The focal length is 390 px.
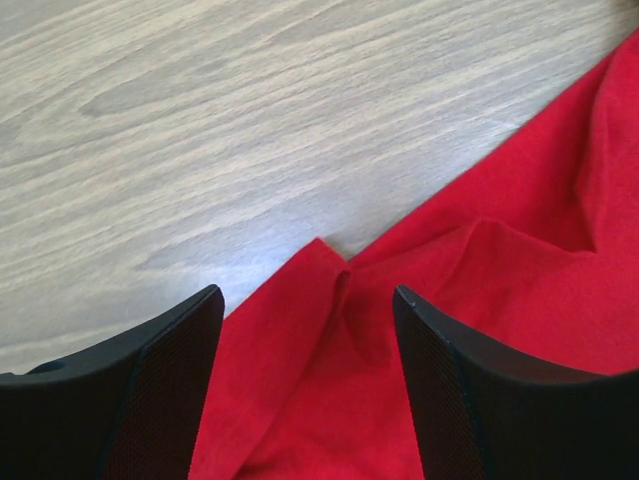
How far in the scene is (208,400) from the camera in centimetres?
20.7

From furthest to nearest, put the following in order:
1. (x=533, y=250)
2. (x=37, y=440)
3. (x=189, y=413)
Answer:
(x=533, y=250) > (x=189, y=413) > (x=37, y=440)

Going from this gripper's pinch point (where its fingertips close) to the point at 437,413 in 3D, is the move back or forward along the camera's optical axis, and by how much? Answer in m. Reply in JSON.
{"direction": "back", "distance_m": 0.058}

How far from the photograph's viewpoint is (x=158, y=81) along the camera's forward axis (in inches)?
8.27

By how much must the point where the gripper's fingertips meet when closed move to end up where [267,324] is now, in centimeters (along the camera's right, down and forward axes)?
(-2.2, 2.4, 5.0)

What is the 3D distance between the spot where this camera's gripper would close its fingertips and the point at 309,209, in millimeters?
61

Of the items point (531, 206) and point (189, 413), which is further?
point (531, 206)

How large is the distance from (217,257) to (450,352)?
0.150 metres

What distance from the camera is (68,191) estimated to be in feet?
0.717

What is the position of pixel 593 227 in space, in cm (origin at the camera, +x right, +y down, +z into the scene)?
(12.5, -0.8, 17.9)

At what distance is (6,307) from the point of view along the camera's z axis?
22.5 cm

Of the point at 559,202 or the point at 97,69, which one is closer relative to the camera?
the point at 559,202

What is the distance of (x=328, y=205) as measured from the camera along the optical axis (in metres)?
0.198

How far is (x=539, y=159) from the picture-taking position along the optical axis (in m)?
0.181

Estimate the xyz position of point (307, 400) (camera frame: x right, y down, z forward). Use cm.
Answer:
(-0.8, 7.9, 20.0)

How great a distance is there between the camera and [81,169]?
0.217 meters

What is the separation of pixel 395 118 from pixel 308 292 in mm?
96

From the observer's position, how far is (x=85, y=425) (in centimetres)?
6.3

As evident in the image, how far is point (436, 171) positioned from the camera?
19.0 cm

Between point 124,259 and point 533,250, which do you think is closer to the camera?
point 533,250

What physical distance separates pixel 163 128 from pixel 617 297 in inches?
9.48

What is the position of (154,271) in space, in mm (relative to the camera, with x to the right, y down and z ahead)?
(-91, 14, 212)

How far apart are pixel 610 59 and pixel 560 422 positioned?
19.5 centimetres

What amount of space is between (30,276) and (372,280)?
196 mm

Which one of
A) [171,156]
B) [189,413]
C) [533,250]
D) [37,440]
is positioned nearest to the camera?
[37,440]

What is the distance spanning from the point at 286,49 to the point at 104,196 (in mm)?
127

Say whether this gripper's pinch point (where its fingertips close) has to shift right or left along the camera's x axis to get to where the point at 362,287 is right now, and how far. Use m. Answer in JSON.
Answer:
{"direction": "right", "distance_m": 0.025}
